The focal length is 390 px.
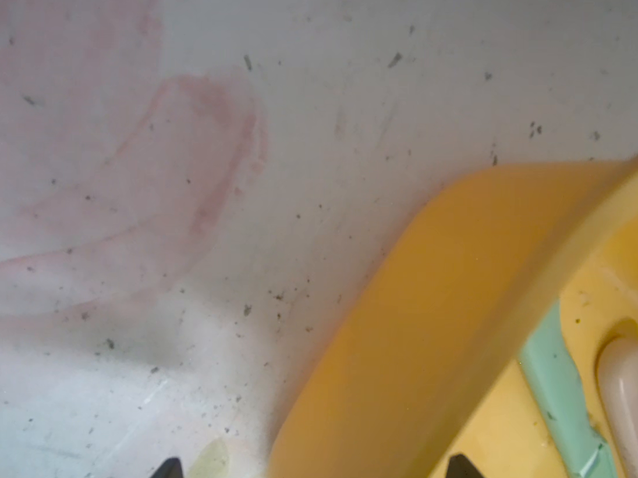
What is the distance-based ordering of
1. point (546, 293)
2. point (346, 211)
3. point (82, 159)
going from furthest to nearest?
point (346, 211) > point (82, 159) > point (546, 293)

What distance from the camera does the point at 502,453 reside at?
15.0 centimetres

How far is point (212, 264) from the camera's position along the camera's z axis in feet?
0.360

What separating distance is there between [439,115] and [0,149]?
0.113 metres

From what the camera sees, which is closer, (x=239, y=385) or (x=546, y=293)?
(x=546, y=293)

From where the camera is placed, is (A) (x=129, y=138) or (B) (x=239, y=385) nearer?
(A) (x=129, y=138)

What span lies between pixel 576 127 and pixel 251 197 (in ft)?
0.356

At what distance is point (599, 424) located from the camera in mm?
162

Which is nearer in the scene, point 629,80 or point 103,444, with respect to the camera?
point 103,444

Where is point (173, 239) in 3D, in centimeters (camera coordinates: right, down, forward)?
(-3.9, 0.0, 10.5)

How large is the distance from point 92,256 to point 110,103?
3.6 centimetres

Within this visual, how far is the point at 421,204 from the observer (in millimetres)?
122

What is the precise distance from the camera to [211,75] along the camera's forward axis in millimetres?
100

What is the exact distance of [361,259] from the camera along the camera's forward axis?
0.121 meters

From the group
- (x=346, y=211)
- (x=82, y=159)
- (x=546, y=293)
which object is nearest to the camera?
(x=546, y=293)

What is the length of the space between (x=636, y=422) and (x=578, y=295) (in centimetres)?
6.0

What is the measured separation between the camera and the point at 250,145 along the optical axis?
106mm

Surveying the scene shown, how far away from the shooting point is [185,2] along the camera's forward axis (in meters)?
0.095

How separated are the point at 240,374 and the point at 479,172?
9.3cm

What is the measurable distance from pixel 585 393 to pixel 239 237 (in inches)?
5.93

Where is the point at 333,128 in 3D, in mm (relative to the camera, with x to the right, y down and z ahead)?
(4, -28, 111)

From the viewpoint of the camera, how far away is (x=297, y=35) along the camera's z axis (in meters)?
0.103

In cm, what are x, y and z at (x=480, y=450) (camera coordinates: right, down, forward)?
(6.2, 7.7, 14.7)
